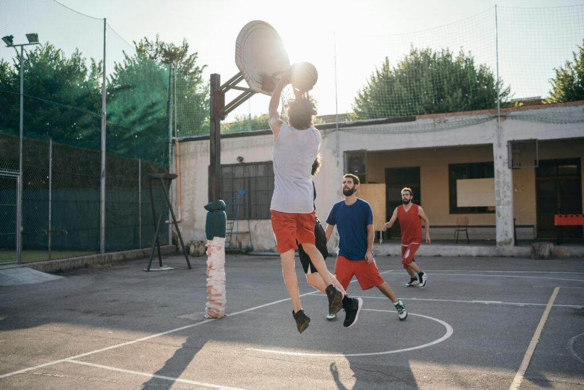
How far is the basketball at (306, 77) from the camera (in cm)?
427.7
